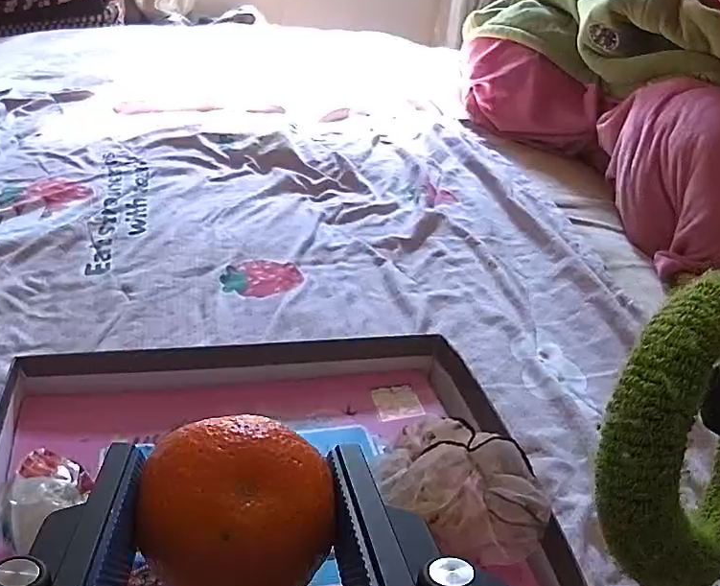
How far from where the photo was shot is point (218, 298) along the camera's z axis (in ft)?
1.581

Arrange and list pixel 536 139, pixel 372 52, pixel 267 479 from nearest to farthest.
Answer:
pixel 267 479
pixel 536 139
pixel 372 52

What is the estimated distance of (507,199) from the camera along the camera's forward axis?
702mm

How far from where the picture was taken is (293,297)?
50.0 centimetres

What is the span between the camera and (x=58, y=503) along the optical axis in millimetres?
239

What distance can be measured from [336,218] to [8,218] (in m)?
0.347

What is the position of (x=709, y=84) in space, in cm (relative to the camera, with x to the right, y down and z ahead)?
(50.4, -28.4, 68.9)

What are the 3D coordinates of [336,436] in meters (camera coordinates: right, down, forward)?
(-0.014, 0.092, 0.371)

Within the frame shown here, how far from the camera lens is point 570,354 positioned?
0.495 metres

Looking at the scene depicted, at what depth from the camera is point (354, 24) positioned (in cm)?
281.6

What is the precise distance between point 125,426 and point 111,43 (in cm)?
123.2

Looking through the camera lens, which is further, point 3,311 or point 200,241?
point 200,241

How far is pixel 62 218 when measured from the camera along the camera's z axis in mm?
536

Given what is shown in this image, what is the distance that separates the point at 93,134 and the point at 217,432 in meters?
0.736

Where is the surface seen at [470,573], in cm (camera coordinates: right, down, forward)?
(1.8, 4.1, 8.0)

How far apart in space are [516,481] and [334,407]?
0.460 ft

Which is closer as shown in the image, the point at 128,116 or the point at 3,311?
the point at 3,311

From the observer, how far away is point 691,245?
0.635 meters

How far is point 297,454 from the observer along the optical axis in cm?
10.8

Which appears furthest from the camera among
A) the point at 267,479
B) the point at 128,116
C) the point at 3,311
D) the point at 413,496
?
the point at 128,116

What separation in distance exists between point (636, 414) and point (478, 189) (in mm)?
665

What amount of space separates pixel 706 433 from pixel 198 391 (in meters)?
0.396

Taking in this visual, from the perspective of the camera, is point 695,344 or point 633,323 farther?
point 633,323
